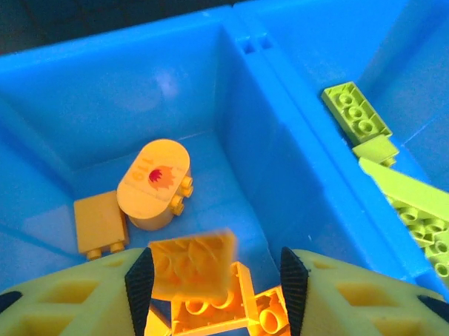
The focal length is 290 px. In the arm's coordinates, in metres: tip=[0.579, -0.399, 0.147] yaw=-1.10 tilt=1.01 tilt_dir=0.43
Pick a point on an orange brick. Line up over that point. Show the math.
Orange brick: at (207, 317)
Spot straight below the gripper: (211, 283)
Error right in the picture ≈ -0.001 m
Error up in the picture ≈ -0.013 m
Picture right, in the arm's axes = (cos(yaw), sin(yaw)) = (cos(-1.10), sin(-1.10)) = (0.454, -0.891)
Picture up, in the arm's axes = (-sin(yaw), cos(yaw)) = (0.891, 0.454)
Move = error right * picture right + error up * picture up = -0.001 * (0.454, -0.891) + (-0.013) * (0.891, 0.454) = (-0.012, -0.005) m
Goal = tip + move = (0.579, -0.399) + (-0.012, -0.005) = (0.567, -0.404) m
Distance to move = sqrt((-0.012)^2 + (-0.005)^2) = 0.013 m
Lined up to begin with (within 0.02 m)? 0.013 < 0.02, so yes
